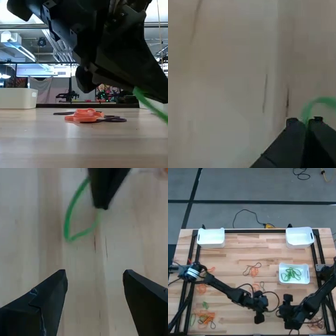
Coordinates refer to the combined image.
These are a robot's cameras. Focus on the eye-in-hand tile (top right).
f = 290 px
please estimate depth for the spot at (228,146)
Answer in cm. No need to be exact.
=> Roughly 14 cm
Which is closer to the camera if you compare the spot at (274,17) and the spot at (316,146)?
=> The spot at (316,146)
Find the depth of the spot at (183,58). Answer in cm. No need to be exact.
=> Roughly 15 cm
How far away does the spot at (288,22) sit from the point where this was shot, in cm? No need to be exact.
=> Roughly 17 cm
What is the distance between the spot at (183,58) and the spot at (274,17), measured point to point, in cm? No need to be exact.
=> Roughly 6 cm
